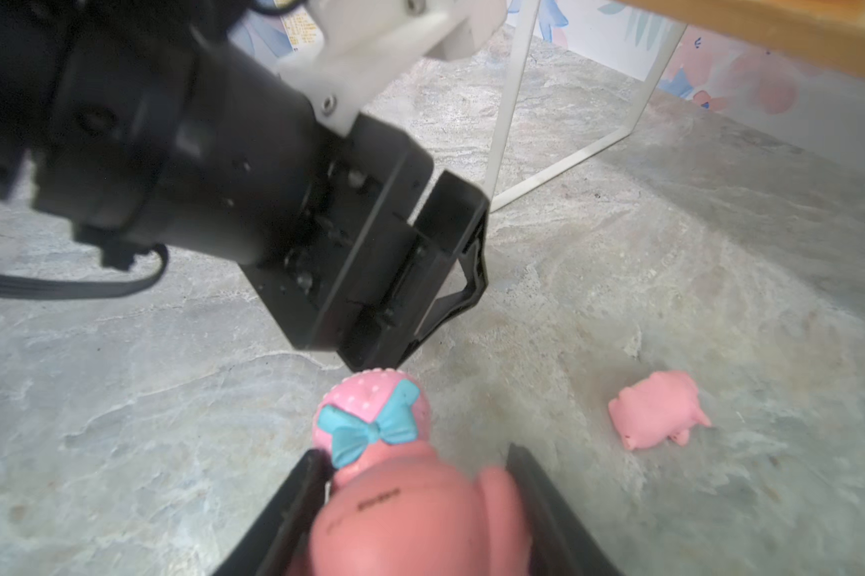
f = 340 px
> When the blue bow is moved to the small pig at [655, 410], does it go right or left in the photo?
Right
> Is the blue bow supposed to come closer to the camera or go farther from the camera to get to the small pig?
Farther
